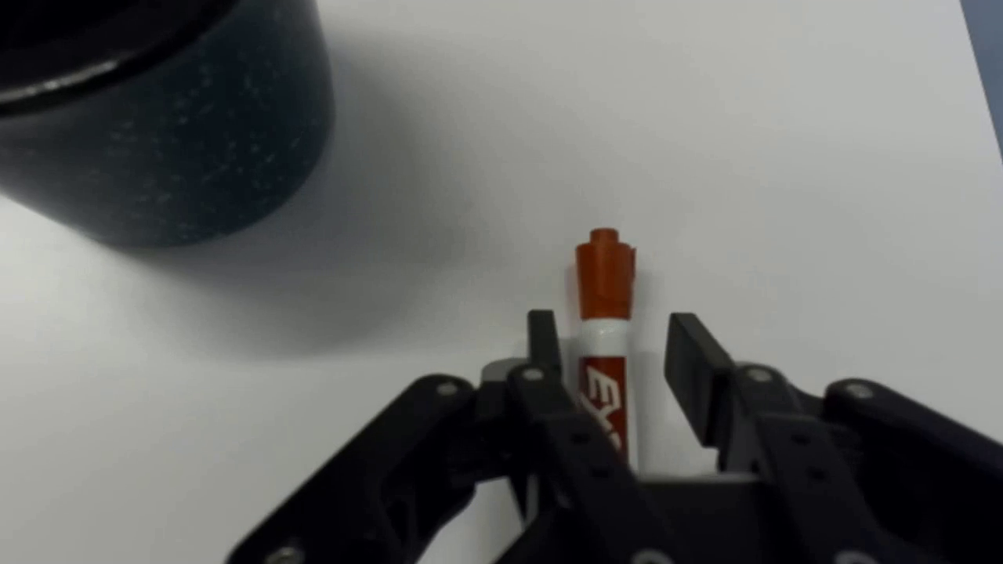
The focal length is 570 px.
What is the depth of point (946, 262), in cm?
22.1
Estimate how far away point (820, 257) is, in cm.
21.2
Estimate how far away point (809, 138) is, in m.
0.222
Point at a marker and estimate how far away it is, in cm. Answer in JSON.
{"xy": [604, 257], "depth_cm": 18.0}
